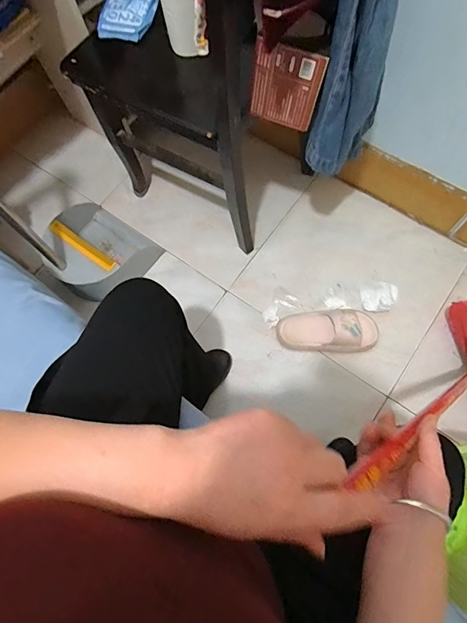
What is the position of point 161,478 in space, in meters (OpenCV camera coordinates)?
(-0.046, 0.106, 0.247)

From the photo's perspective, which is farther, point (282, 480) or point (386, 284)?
point (386, 284)

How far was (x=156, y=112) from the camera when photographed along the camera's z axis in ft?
3.103

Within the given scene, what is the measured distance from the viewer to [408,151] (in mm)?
1009

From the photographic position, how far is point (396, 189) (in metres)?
1.140

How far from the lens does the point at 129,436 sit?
0.261 metres

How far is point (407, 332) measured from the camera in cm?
103.9

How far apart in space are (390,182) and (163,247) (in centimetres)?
70.5

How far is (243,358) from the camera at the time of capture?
103.1 centimetres

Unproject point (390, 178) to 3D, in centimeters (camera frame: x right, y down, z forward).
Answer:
(45.5, -38.5, 111.7)

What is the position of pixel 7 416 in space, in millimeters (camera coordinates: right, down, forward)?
(-155, 72, 266)

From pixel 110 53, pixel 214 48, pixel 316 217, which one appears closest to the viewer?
pixel 214 48

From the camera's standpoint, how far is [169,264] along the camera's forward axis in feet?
3.715

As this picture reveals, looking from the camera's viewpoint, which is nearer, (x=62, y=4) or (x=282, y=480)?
(x=282, y=480)

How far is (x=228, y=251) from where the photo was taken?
3.815 ft

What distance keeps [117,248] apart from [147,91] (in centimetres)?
45.6

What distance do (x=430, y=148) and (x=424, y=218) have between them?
0.245m

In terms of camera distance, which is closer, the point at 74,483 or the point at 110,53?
the point at 74,483

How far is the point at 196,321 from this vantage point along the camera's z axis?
42.49 inches

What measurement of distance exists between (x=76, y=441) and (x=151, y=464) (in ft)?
0.173

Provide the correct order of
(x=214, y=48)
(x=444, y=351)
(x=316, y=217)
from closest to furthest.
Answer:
(x=214, y=48) < (x=444, y=351) < (x=316, y=217)

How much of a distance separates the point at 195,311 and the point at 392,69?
2.443ft

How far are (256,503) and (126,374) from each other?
351 millimetres
